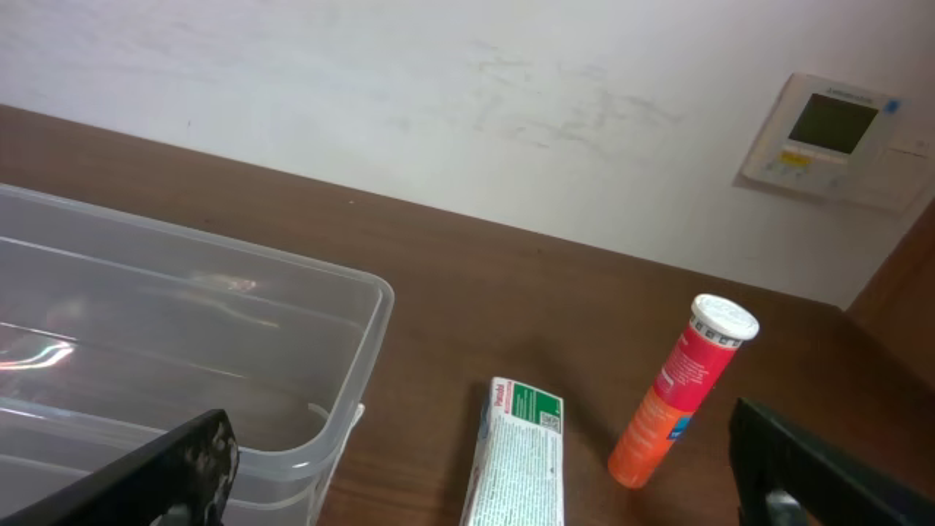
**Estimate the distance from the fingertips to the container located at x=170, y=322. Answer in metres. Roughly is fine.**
Something like 0.27 metres.

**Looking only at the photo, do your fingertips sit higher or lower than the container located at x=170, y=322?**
In the photo, the fingertips appear lower than the container located at x=170, y=322.

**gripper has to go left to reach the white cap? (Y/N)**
N.

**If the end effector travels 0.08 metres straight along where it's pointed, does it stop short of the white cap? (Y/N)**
Y.

